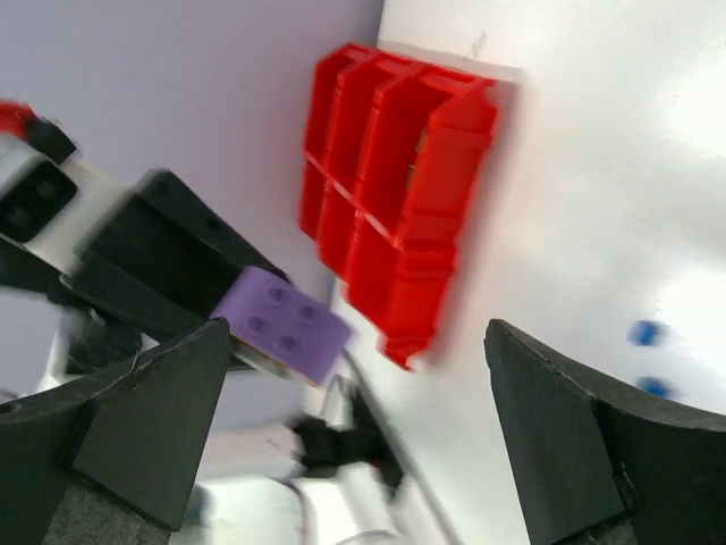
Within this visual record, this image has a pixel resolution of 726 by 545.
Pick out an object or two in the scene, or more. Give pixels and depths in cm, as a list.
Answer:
- purple studded lego (283, 324): 20.3 cm
- red containers (397, 193): 55.5 cm

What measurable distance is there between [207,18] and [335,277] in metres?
0.491

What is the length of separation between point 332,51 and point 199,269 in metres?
0.546

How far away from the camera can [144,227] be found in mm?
249

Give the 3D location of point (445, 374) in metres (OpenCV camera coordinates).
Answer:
(0.089, 0.127, 0.545)

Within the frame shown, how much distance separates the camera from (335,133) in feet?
2.022

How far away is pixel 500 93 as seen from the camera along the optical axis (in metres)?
0.436

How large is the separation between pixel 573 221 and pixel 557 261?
1.46 inches

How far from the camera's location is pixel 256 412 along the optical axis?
3.315 ft

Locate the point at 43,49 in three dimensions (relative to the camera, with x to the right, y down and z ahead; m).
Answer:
(-0.415, -0.279, 0.556)

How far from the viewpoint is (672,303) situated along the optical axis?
298 millimetres

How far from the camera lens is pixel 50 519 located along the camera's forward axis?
0.070 metres

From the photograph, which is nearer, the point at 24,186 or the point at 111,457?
the point at 111,457

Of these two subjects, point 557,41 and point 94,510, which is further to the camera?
point 557,41

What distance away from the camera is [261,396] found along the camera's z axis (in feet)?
3.266

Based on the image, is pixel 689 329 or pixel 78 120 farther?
pixel 78 120

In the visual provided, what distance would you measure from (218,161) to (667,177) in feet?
2.009

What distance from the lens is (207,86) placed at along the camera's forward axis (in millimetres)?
648
